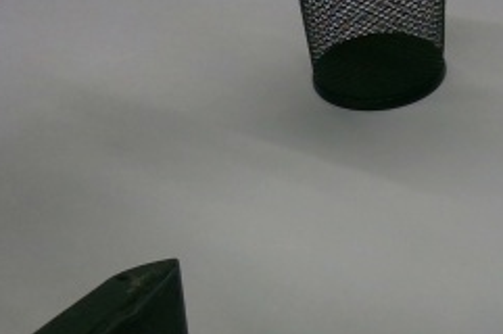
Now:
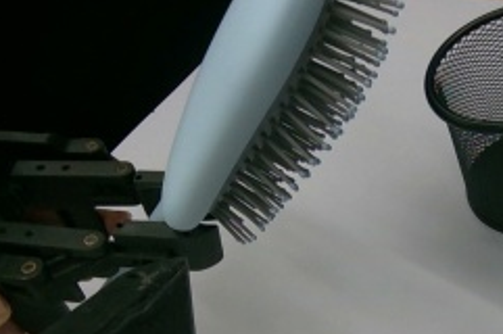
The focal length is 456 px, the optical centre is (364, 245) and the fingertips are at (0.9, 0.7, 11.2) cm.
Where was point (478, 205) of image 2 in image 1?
[323, 79]
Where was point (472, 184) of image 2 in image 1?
[320, 60]
